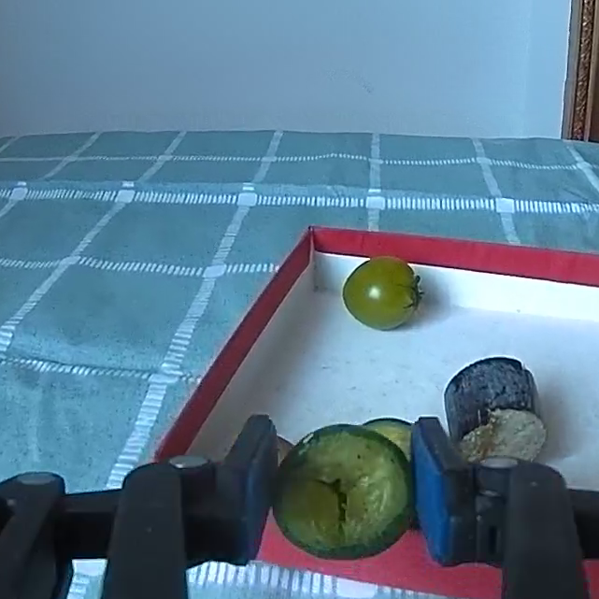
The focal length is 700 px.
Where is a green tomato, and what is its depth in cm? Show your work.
Pixel: (384, 296)
Endpoints: (356, 319), (409, 266)
Size in pixels = √((409 − 356)² + (319 − 266)²) = 75 px
Real size ≈ 3.5 cm
Depth = focal length × real size / size in pixels = 700 × 3.5 / 75 = 32.7 cm
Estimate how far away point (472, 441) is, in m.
0.229
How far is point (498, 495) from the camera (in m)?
0.098
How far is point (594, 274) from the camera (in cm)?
33.8
